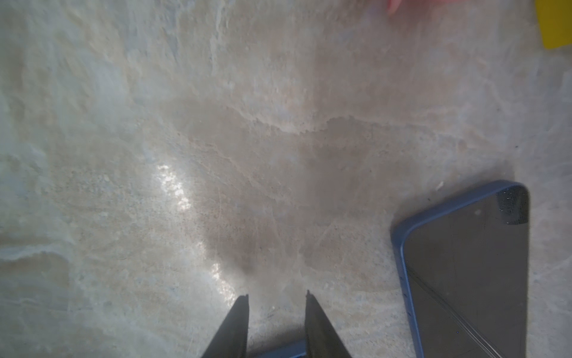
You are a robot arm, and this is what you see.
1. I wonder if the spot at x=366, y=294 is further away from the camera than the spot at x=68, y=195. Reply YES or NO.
YES
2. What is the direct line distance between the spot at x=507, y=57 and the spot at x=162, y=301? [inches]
About 8.0 inches
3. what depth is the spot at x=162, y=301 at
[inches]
About 4.1 inches
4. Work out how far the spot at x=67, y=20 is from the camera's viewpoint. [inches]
About 2.9 inches
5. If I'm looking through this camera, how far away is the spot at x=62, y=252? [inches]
About 3.7 inches
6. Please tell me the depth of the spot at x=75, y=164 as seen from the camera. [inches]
About 3.4 inches
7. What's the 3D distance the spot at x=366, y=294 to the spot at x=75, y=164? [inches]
About 6.2 inches
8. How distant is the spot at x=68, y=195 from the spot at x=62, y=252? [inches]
About 1.1 inches
